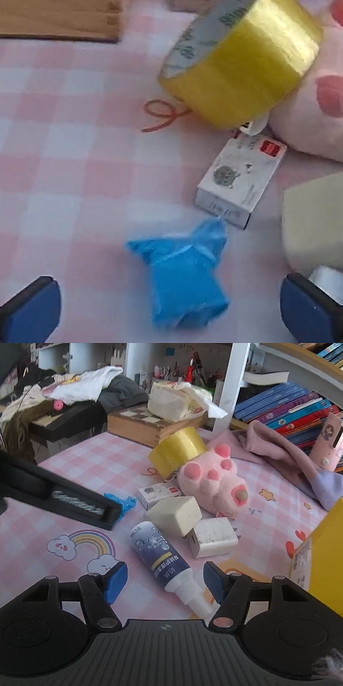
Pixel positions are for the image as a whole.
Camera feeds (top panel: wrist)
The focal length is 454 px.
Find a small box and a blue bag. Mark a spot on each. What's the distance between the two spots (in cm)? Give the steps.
Small box: at (240, 177), depth ≈ 23.2 cm
Blue bag: at (184, 280), depth ≈ 18.6 cm
Offset in the image plane ≈ 5.2 cm
Depth offset = 23.2 − 18.6 = 4.6 cm
Straight-line distance = √(offset in the image plane² + depth offset²) = √(5.2² + 4.6²) = 6.9 cm
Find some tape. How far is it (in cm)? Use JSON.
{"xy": [242, 53], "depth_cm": 20.8}
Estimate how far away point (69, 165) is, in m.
0.246
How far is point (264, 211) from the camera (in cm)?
23.8
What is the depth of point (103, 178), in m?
0.242
